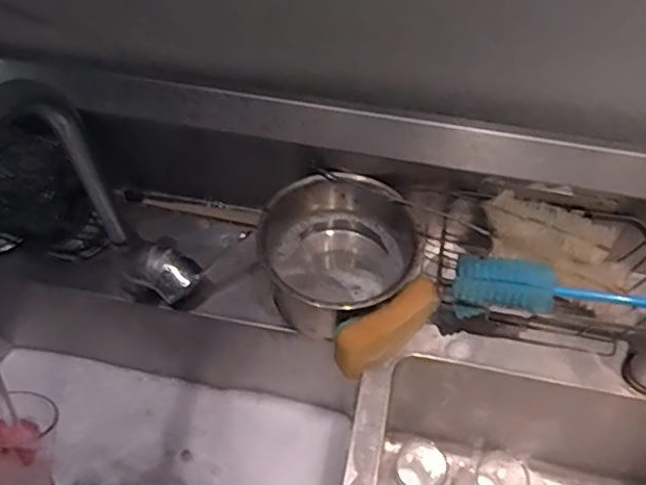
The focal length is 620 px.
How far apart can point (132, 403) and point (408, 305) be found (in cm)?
46.0

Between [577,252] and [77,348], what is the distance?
0.65 m

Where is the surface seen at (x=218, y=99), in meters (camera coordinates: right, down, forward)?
(-0.105, -0.144, 0.624)

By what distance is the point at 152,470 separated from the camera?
82.6 cm

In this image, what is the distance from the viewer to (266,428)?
0.84 metres

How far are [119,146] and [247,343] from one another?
1.025 feet

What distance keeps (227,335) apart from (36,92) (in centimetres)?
43.7

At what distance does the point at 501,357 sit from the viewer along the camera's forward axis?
0.64m

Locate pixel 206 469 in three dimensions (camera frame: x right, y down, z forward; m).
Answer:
(-0.151, 0.297, 0.819)

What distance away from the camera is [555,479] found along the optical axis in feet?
2.77

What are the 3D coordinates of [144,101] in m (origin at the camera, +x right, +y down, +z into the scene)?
(-0.176, -0.139, 0.613)

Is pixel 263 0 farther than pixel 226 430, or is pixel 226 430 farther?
pixel 226 430

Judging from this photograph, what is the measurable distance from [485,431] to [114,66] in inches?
24.71

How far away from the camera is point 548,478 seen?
84.2 centimetres

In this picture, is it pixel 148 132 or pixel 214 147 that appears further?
pixel 214 147

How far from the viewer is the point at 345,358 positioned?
0.58 metres

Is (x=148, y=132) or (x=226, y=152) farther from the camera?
(x=226, y=152)

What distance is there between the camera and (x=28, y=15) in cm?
83.4

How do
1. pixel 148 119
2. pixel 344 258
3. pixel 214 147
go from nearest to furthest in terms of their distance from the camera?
pixel 148 119 < pixel 344 258 < pixel 214 147

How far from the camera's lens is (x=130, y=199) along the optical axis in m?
0.75

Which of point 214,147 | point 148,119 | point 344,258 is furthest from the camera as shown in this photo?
point 214,147

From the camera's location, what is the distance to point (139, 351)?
0.85 m

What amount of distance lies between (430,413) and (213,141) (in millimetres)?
454
